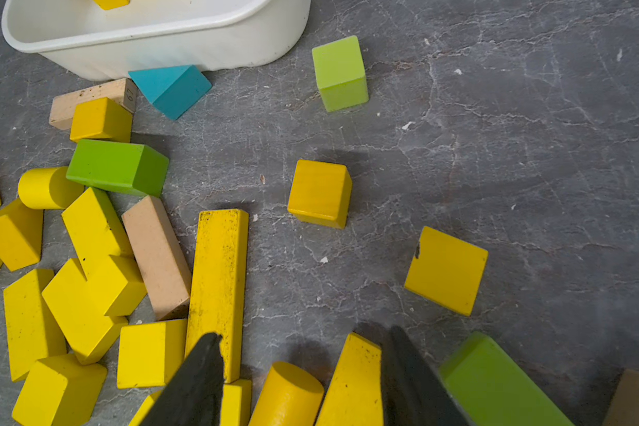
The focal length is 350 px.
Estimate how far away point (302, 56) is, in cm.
26.4
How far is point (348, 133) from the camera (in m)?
0.23
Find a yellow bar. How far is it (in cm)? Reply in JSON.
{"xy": [350, 403], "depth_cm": 17.3}
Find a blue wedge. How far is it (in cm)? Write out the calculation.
Position in the image: (172, 88)
Endpoints: (147, 100), (188, 65)
Size in pixels = √((188 − 147)² + (100 − 65)²) = 54 px
True size ≈ 3.8 cm
Depth = focal length × true size ÷ size in pixels = 350 × 3.8 ÷ 54 = 24.6 cm
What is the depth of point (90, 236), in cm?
24.4
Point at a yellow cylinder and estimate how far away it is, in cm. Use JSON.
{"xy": [281, 415], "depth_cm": 16.9}
